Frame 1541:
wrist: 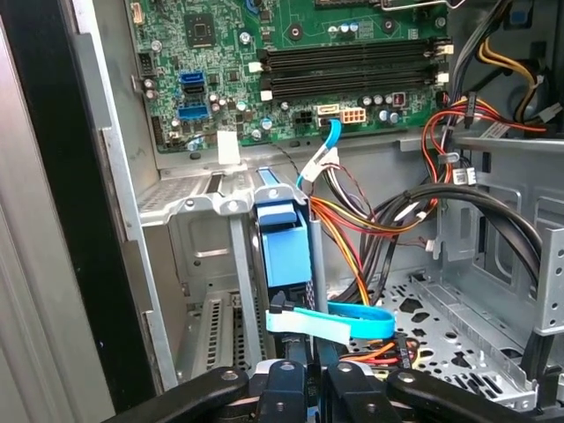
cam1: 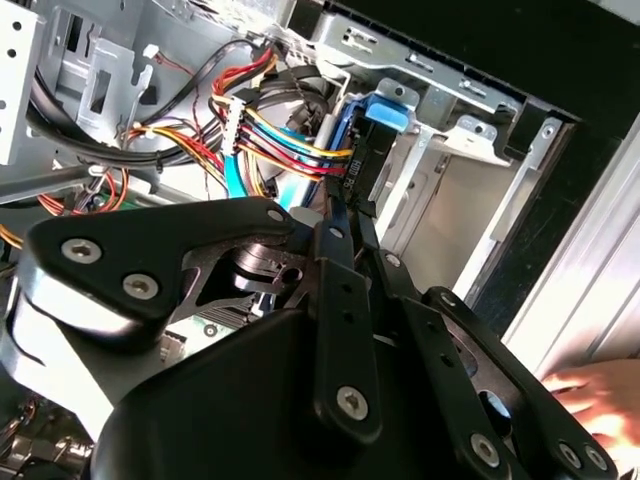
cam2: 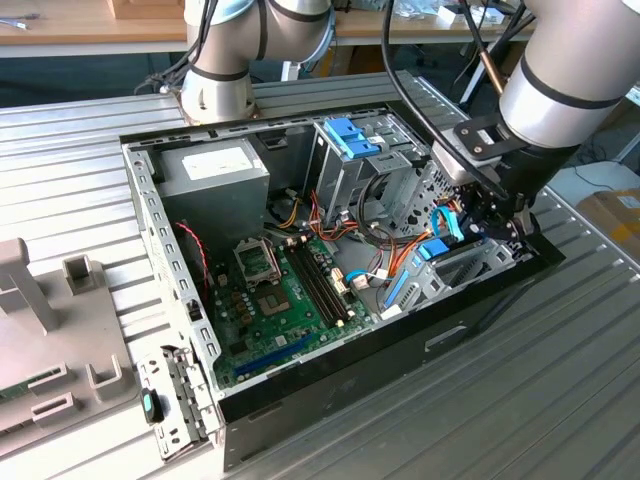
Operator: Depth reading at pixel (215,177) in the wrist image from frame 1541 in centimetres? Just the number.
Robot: 25.5
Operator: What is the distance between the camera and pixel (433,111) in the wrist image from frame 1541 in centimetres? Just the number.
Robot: 30.1
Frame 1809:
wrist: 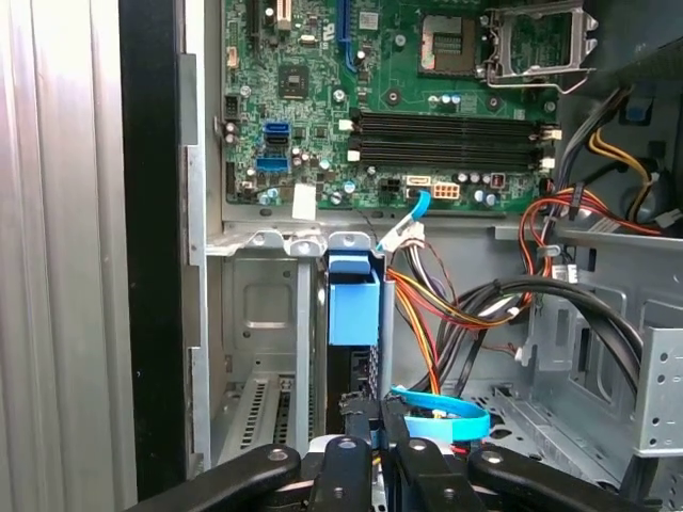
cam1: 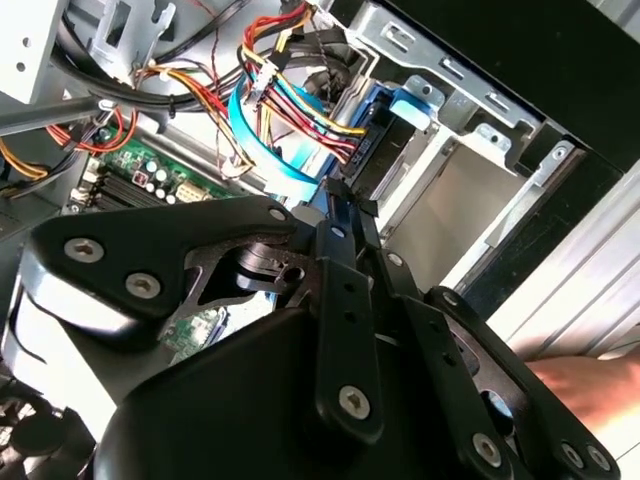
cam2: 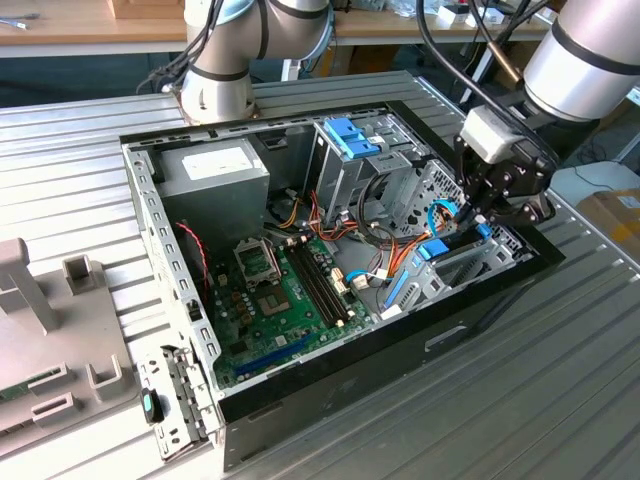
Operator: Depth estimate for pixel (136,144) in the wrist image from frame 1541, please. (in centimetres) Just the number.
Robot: 24.1
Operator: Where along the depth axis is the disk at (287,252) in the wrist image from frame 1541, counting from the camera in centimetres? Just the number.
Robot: 16.3
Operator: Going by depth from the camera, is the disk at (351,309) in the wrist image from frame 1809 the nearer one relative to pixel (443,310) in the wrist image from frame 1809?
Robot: yes
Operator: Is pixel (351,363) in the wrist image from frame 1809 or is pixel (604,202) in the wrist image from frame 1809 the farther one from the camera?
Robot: pixel (604,202) in the wrist image from frame 1809
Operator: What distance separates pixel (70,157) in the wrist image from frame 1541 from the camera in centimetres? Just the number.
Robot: 12.4
